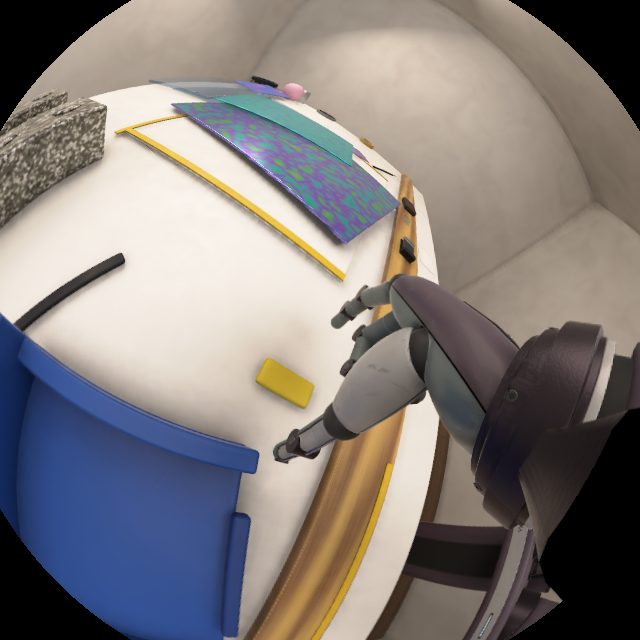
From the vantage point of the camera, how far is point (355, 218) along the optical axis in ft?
1.318

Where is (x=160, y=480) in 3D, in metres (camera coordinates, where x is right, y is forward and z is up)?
(-0.118, 0.105, -0.119)

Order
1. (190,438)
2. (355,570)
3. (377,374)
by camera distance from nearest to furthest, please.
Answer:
(377,374), (190,438), (355,570)

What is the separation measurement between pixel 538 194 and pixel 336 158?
254.4 cm

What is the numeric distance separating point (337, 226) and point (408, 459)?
0.381m

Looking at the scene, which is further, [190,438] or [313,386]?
[313,386]

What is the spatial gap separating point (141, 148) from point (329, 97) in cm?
234.2

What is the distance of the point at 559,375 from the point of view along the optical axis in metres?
0.026

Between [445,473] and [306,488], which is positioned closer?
[306,488]

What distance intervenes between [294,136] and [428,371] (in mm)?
688

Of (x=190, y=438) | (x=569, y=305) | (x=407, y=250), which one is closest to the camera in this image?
(x=190, y=438)

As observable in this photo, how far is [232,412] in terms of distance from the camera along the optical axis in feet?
0.584

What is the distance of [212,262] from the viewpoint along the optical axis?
0.748 ft

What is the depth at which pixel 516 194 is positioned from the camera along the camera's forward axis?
143.8cm

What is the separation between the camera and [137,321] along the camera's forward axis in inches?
6.22

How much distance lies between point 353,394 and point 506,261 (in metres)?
3.059

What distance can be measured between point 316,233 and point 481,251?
2681 millimetres

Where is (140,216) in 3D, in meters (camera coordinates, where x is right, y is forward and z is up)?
(-0.220, 0.191, 0.127)

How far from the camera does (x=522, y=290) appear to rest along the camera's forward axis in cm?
163.5

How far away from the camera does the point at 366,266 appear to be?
1.298 feet

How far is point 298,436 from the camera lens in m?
0.120

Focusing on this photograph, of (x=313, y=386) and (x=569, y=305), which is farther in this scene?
(x=569, y=305)

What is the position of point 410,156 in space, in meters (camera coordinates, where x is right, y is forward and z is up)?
(0.909, 1.700, 1.642)
